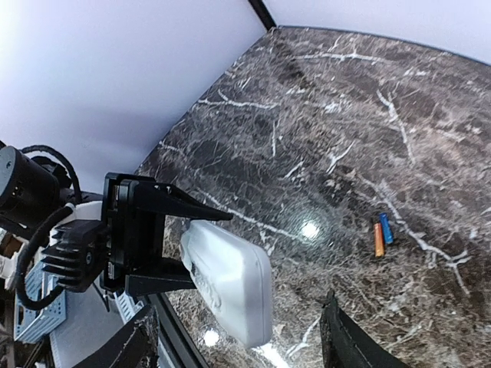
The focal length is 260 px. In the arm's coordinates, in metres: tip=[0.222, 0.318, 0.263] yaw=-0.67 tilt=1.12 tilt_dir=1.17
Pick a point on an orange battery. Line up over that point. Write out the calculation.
Orange battery: at (377, 228)
Going straight down, the gripper lands at: (245, 319)
Offset right in the picture ≈ 0.073 m
Offset up in the picture ≈ 0.118 m
Picture right, in the arm's axes = (cos(yaw), sin(yaw)) = (cos(-0.67), sin(-0.67)) = (0.784, -0.621)
Picture up, in the arm's axes = (-sin(yaw), cos(yaw)) = (0.621, 0.784)
Move = offset right · picture right + offset up · picture up = 0.073 · (0.784, -0.621) + 0.118 · (0.621, 0.784) = (0.131, 0.047) m
Goal = tip + move = (0.222, 0.318) + (0.131, 0.047) = (0.353, 0.365) m
Length of the move = √(0.131² + 0.047²) = 0.139 m
Already lined up (within 0.02 m)? 0.139 ≥ 0.02, so no
